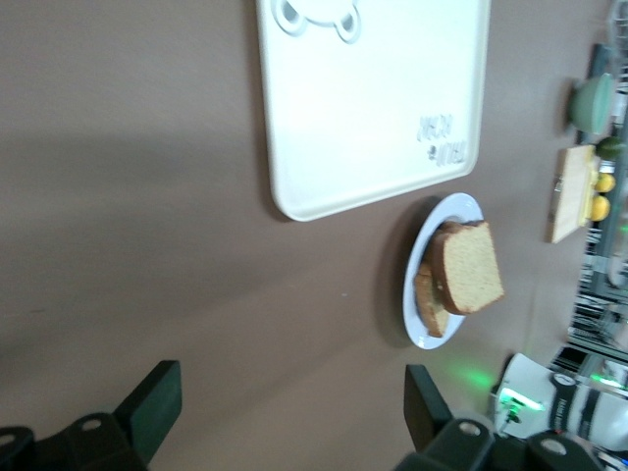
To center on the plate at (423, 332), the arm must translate right.
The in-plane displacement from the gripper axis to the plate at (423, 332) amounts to 15.2 cm right and 9.1 cm down.
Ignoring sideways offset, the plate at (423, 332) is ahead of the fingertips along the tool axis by 33.6 cm.
